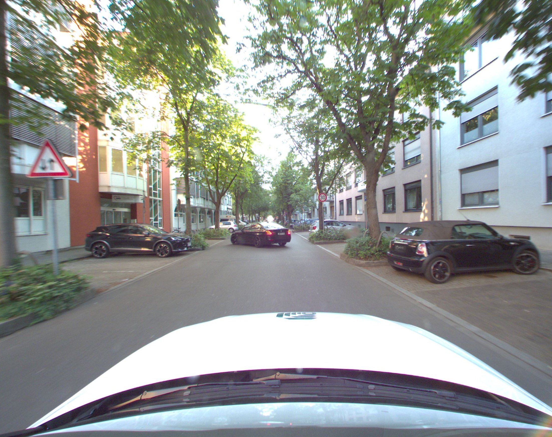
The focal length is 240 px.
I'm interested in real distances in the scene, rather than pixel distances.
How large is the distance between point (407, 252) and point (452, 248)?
0.98m

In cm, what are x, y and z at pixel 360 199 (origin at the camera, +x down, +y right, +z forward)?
(-203, 907, 2517)

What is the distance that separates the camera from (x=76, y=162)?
47.1ft

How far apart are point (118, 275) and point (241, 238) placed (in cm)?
834

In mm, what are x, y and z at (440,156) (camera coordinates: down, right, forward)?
(-3344, 9021, 12629)

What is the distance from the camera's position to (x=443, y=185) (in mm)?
12524

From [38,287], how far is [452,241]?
334 inches

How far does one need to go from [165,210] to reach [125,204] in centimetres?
533

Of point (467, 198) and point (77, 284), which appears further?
point (467, 198)

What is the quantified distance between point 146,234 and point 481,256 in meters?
12.2

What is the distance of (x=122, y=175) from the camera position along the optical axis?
16.8 m

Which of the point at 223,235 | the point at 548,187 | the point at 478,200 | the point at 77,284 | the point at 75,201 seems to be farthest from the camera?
the point at 223,235

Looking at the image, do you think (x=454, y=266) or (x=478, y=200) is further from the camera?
(x=478, y=200)

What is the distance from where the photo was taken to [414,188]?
50.5ft

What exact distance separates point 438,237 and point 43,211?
52.5 ft

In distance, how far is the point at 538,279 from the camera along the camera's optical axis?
492 cm

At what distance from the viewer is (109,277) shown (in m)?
7.43

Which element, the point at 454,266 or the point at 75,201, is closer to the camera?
the point at 454,266

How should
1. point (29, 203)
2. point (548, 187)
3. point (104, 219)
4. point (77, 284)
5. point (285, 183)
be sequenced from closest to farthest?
point (77, 284) < point (548, 187) < point (29, 203) < point (104, 219) < point (285, 183)

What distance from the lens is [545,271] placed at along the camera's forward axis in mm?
5673

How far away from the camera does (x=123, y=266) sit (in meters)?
9.37

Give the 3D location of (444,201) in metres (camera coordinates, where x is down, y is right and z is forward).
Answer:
(-0.93, 9.13, 12.52)

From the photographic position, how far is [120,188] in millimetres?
16613
